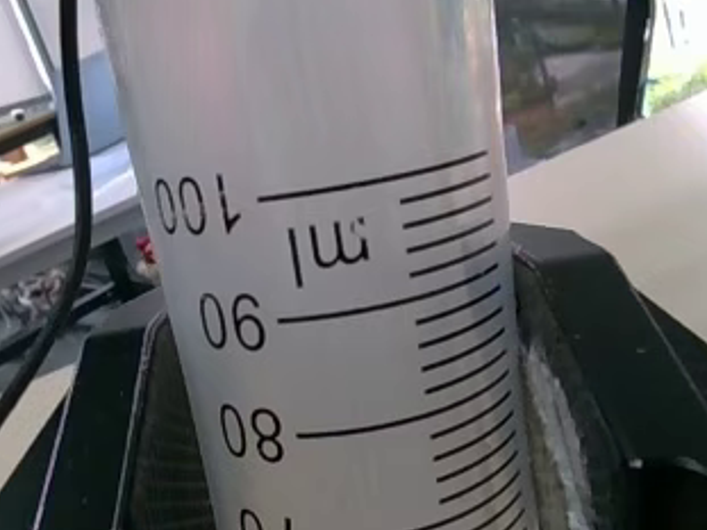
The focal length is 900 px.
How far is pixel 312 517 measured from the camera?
7.6 centimetres

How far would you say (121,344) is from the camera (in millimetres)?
76

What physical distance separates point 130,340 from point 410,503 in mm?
27

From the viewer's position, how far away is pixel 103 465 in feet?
0.211

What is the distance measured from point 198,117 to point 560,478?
41 mm

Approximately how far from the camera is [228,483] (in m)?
0.078

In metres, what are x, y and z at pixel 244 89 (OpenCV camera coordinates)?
(-0.008, -0.013, 0.068)

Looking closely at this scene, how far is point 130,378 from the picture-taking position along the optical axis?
7.2 centimetres

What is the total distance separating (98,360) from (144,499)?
15 millimetres

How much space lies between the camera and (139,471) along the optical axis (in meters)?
0.064

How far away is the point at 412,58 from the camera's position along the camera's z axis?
0.227ft

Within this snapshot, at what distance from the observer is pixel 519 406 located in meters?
0.082

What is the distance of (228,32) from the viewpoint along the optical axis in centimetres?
6.7

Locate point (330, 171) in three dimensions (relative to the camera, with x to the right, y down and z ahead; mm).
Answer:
(-2, -7, 68)

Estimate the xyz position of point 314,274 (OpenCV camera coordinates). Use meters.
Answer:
(-0.003, 0.001, 0.070)

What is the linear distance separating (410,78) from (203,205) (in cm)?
1.9

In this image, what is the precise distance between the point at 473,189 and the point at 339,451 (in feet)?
0.078
